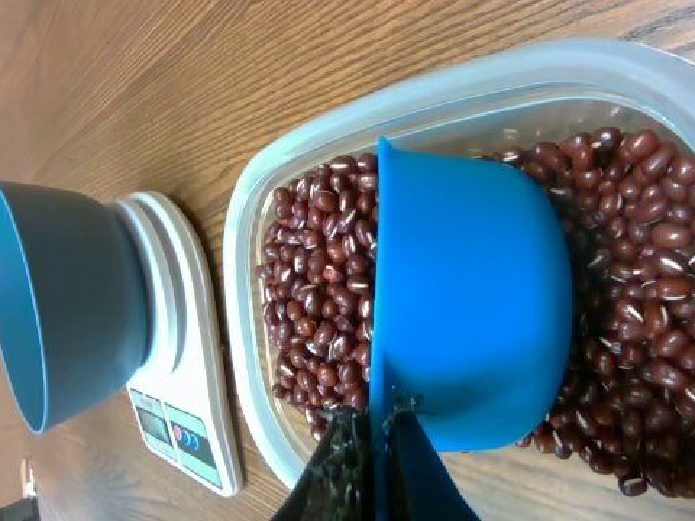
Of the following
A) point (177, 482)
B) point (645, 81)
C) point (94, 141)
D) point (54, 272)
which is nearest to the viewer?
point (645, 81)

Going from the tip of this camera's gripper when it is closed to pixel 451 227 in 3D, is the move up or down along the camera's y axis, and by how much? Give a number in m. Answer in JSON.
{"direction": "up", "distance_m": 0.041}

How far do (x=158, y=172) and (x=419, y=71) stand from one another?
26.4cm

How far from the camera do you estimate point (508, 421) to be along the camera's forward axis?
0.10 meters

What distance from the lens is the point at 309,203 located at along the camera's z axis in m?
0.14

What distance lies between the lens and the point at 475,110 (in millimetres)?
103

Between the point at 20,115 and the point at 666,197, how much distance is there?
82.9 cm

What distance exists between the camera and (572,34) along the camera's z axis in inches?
5.64

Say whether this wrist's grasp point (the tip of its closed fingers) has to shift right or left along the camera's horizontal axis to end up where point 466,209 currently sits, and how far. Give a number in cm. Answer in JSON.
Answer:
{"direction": "right", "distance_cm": 1.8}

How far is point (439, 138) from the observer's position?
120 mm

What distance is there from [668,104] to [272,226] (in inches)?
4.55

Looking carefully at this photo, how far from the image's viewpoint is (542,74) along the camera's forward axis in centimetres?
8.4

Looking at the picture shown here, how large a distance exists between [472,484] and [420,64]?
0.577ft

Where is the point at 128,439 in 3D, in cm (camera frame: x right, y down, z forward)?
(-23.2, 19.1, 52.1)

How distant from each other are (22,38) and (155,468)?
0.57m

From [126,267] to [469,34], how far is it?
247 mm

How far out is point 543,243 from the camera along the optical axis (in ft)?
0.33

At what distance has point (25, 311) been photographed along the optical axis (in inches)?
15.47

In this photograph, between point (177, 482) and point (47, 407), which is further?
point (177, 482)

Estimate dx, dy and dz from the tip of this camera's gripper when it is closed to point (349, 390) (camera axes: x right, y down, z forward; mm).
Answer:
(-7, 4, 44)

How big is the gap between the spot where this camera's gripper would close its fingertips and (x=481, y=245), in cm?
4.3

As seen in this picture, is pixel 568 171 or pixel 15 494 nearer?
pixel 568 171

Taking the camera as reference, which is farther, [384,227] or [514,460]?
[514,460]

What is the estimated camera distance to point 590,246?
10.8cm

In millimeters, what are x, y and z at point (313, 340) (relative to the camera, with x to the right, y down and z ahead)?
(-10, 24, 144)

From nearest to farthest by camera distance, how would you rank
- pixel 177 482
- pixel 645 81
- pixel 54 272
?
pixel 645 81
pixel 54 272
pixel 177 482

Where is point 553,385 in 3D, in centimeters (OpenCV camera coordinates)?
(4.7, 2.9, 10.3)
